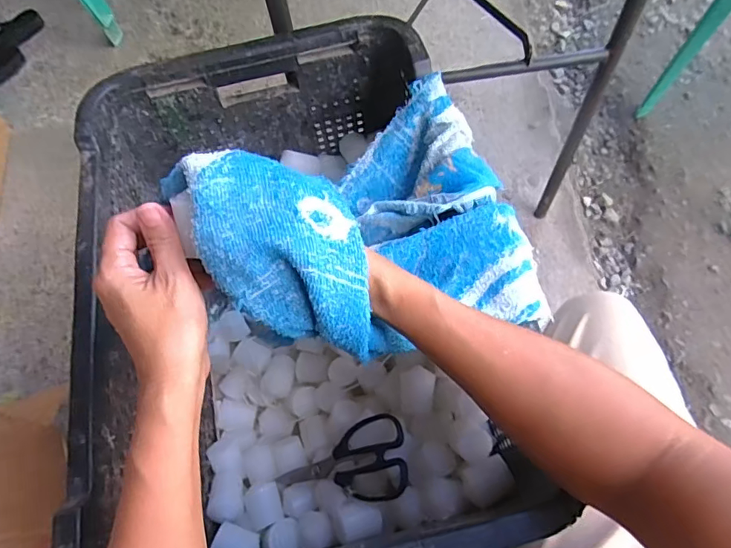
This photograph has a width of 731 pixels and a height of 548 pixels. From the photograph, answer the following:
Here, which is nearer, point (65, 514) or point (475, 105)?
point (65, 514)

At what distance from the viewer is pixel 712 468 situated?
24.1 cm

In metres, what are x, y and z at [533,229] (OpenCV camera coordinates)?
(0.371, -0.099, 1.100)

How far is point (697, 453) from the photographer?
25.2 centimetres

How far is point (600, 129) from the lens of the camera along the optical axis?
1235 mm

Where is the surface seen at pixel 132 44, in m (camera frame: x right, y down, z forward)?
(-0.670, -0.659, 1.436)

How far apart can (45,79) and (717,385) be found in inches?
70.94

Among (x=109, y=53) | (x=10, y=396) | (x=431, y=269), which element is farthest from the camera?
(x=109, y=53)

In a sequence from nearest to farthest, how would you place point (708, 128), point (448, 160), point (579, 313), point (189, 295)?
point (189, 295), point (448, 160), point (579, 313), point (708, 128)

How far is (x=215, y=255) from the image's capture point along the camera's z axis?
31.0 centimetres

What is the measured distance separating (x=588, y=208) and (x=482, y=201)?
81.8 cm

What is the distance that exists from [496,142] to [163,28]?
1.031 m

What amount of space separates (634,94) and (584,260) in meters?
0.505

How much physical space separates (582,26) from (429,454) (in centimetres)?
139.3

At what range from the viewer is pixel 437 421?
53.6 centimetres

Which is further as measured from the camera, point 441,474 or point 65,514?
point 441,474

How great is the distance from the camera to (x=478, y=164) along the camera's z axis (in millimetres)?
460

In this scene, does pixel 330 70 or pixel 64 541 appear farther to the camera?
pixel 330 70

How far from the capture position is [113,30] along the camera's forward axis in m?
1.445

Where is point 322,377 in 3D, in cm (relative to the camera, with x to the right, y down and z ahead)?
(-5.4, 13.0, 62.7)

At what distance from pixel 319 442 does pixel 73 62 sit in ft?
4.650

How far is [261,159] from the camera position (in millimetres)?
338

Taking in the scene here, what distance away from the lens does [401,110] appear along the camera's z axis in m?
0.513
